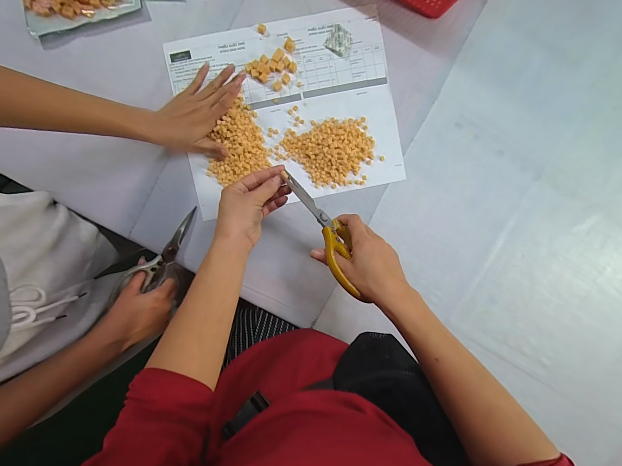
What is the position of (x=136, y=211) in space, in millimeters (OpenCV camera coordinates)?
(-296, -37, 465)

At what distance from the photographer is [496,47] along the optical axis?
1.549ft

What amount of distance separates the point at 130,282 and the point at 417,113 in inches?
21.22

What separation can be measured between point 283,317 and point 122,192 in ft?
1.14

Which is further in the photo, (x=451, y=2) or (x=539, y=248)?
(x=539, y=248)

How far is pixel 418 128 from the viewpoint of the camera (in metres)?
0.47

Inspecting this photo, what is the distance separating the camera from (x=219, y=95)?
422 millimetres

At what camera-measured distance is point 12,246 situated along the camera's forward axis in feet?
1.06

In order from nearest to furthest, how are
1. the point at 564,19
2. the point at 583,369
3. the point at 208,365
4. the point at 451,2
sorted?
the point at 208,365 < the point at 451,2 < the point at 564,19 < the point at 583,369

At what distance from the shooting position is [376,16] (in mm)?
459

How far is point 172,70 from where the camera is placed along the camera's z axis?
454 millimetres

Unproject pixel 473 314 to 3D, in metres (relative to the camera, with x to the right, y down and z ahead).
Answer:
(0.294, 0.147, 0.496)

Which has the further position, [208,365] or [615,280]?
[615,280]

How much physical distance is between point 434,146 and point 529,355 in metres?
0.42

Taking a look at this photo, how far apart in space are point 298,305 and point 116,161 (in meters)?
0.40

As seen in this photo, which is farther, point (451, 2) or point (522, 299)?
point (522, 299)

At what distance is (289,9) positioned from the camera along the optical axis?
0.46 meters

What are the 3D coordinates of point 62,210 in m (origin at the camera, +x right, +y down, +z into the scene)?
(-0.402, -0.036, 0.444)

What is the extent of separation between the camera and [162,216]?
467 mm

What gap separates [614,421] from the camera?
52.4cm

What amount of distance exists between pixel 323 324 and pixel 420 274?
0.19m

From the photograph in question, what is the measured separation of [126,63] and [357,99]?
38.5 cm

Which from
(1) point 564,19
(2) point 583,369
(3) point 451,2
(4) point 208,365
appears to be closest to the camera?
(4) point 208,365
